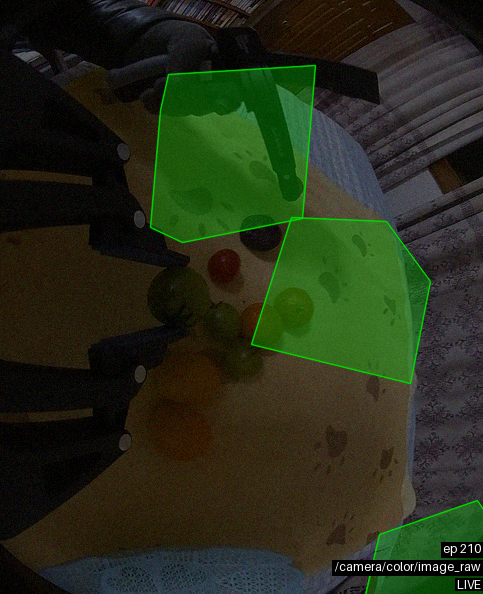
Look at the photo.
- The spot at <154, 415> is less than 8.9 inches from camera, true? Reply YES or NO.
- YES
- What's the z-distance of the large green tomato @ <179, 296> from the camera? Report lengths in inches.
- 4.2 inches
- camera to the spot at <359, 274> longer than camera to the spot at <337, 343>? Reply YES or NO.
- YES
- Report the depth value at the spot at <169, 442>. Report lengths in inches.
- 4.3 inches
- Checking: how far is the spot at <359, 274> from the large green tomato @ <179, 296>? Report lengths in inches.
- 12.0 inches
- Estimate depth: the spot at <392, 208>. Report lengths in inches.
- 32.8 inches
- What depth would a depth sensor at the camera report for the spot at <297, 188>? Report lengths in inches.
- 8.2 inches
